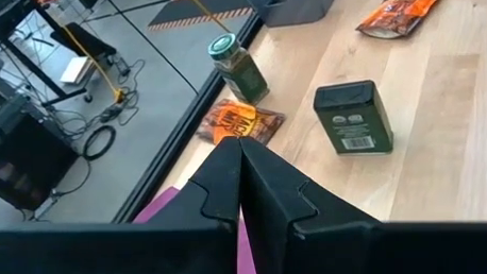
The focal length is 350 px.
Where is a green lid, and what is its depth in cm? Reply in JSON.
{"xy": [223, 46], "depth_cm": 47.8}
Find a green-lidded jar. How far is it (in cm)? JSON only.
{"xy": [235, 65], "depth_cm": 48.5}
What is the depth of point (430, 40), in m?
0.434
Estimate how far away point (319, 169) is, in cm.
39.1
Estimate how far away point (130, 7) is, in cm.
461.5
